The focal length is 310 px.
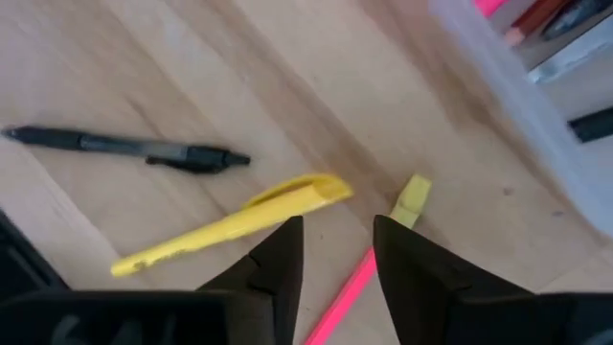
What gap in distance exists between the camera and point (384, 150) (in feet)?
0.401

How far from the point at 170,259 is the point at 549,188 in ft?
0.525

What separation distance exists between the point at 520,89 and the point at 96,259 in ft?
0.656

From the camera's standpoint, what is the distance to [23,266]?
160 mm

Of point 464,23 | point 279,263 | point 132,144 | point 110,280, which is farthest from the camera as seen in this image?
point 110,280

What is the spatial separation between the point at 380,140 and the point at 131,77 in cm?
11.0

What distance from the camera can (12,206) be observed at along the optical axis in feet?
0.515

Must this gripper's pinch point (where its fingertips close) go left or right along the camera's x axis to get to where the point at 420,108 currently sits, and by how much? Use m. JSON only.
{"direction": "right", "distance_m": 0.032}

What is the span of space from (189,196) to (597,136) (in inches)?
6.30

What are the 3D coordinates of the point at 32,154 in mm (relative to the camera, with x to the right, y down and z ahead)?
(-134, -9, 150)

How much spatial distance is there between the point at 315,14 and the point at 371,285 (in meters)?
0.112

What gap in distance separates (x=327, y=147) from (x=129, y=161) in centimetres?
9.1

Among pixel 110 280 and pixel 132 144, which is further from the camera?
pixel 110 280

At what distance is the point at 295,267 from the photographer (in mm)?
81

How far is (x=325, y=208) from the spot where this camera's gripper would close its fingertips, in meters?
0.022

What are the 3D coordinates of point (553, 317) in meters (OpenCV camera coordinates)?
(0.030, 0.017, 0.037)

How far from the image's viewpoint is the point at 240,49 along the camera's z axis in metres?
0.125

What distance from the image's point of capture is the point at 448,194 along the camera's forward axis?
0.121 meters

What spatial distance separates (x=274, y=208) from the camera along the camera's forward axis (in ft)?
0.416

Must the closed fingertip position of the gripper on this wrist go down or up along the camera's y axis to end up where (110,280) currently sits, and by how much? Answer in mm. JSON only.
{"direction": "down", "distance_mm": 35}

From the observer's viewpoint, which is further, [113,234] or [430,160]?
[113,234]

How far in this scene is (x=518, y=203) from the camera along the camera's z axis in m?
0.116

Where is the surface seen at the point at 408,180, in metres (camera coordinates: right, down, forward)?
(0.040, 0.003, 0.123)

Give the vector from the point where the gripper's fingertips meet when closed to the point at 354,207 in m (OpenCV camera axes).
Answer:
(0.009, -0.005, 0.019)

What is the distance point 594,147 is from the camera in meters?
0.109

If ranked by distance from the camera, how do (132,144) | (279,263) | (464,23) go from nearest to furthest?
(279,263)
(464,23)
(132,144)

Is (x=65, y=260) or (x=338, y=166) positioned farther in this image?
(x=65, y=260)
